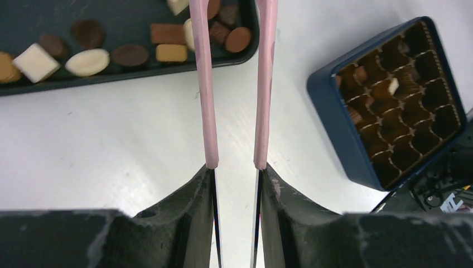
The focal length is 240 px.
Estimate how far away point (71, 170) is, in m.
0.26
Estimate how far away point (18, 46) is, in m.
0.24
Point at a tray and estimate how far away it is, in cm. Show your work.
Location: (386, 145)
Edge pixels: (330, 138), (453, 80)
Span in pixels = √((453 - 330)² + (138 - 80)²) = 136 px
Physical span ≈ 19.8 cm
Distance from the camera = focal length · physical span / span in pixels = 240 · 19.8 / 136 = 34.9 cm
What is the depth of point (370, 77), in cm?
34.0
